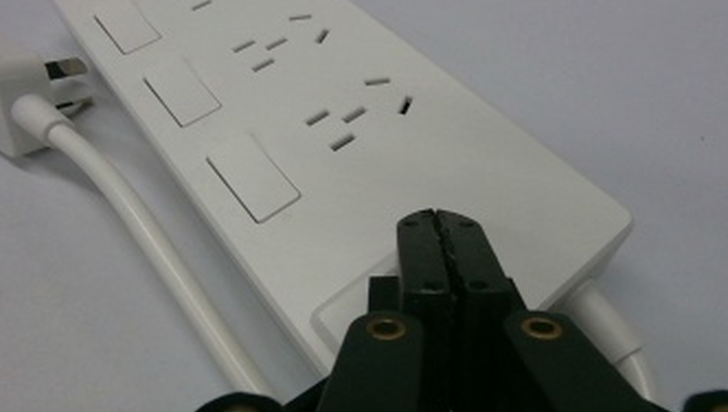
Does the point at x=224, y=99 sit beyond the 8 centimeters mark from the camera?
yes
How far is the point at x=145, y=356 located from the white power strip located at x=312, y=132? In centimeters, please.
7.7
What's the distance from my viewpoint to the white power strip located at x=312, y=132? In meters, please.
0.140
